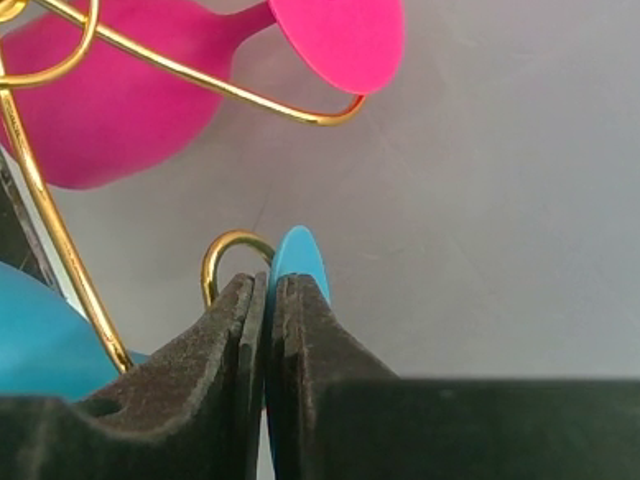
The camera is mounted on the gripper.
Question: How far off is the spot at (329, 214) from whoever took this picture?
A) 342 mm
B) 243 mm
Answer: A) 342 mm

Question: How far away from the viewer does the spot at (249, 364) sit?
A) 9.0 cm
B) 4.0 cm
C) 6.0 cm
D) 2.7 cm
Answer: A) 9.0 cm

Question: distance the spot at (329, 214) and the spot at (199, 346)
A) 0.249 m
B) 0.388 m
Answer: A) 0.249 m

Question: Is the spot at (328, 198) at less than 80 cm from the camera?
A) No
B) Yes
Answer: B) Yes

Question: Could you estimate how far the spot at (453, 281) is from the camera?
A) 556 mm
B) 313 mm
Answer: B) 313 mm

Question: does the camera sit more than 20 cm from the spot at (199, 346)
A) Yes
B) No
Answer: B) No

